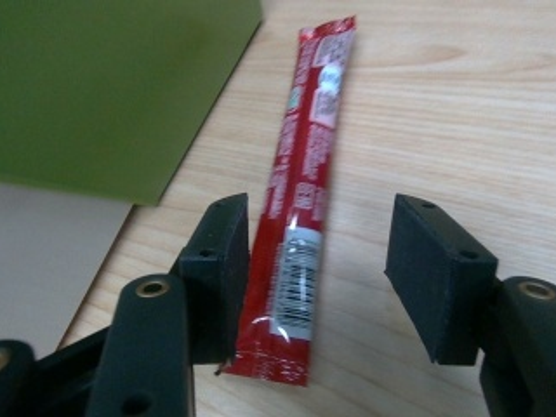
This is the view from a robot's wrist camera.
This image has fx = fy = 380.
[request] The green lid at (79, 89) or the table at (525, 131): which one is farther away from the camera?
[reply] the table
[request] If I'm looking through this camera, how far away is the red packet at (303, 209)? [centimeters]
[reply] 12.4 centimeters
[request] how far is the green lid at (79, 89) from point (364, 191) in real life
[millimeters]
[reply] 97 millimeters
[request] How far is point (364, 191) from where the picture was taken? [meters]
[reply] 0.137 meters
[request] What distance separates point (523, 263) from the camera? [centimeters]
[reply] 11.3 centimeters
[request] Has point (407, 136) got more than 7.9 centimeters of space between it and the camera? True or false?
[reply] true
